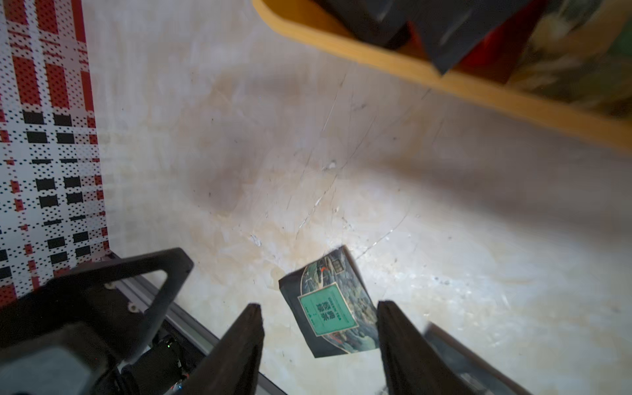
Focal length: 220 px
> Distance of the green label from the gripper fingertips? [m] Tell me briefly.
Estimated at 0.116 m.
